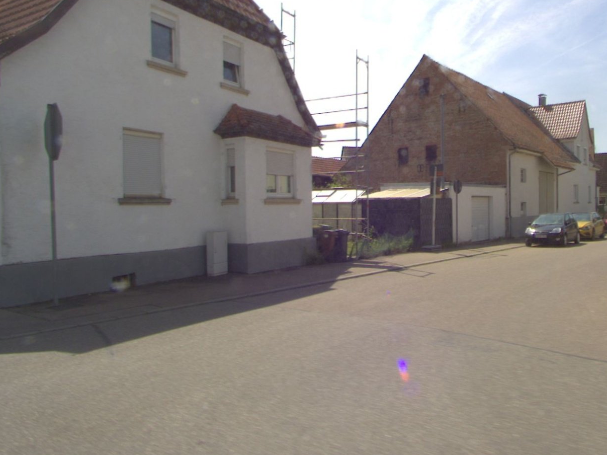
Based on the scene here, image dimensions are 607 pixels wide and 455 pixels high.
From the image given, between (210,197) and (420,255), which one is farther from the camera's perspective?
(420,255)

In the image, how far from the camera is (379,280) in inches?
446

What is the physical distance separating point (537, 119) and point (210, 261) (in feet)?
114

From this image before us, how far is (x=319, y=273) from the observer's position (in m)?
12.3

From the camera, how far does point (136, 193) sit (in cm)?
1065

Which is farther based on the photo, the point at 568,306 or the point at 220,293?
the point at 220,293

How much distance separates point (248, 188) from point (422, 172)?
18.3 m

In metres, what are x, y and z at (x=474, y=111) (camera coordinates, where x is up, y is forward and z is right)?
(6.19, 25.87, 9.46)

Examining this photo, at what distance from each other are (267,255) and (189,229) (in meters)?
2.05

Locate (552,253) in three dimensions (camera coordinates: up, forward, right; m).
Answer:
(-0.92, 17.07, 9.19)

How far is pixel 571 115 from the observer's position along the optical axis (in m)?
36.3

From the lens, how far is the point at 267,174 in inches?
501

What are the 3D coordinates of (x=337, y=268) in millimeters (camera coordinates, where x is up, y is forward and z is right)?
(-1070, 13134, 953)

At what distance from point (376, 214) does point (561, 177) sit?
19826 mm

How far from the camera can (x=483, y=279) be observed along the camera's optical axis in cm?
1074

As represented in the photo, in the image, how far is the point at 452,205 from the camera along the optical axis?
2021 cm

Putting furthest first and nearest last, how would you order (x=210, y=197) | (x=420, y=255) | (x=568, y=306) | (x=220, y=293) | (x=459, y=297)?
1. (x=420, y=255)
2. (x=210, y=197)
3. (x=220, y=293)
4. (x=459, y=297)
5. (x=568, y=306)

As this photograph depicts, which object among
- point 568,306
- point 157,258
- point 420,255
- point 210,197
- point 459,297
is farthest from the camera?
point 420,255

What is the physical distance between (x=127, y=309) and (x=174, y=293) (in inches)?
60.1

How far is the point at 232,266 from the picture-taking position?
12393 millimetres

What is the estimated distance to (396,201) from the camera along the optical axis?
745 inches

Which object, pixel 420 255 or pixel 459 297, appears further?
pixel 420 255

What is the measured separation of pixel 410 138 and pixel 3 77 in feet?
76.8
